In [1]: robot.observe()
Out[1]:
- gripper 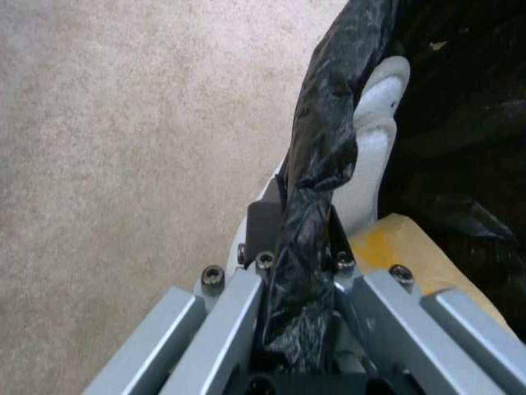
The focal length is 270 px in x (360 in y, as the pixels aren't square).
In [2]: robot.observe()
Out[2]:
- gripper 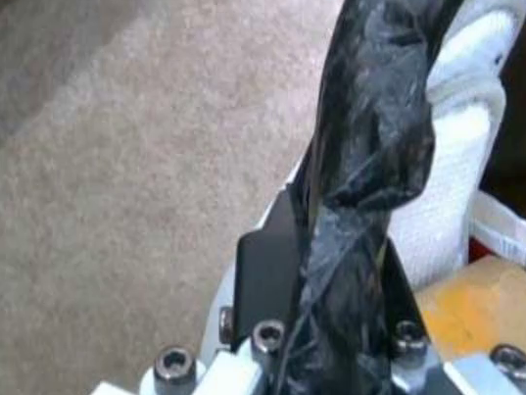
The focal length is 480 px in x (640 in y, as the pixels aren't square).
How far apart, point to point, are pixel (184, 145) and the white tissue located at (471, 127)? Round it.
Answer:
44 cm
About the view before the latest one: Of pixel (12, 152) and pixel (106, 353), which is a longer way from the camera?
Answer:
Pixel (12, 152)
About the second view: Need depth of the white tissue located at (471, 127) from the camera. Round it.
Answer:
16 cm
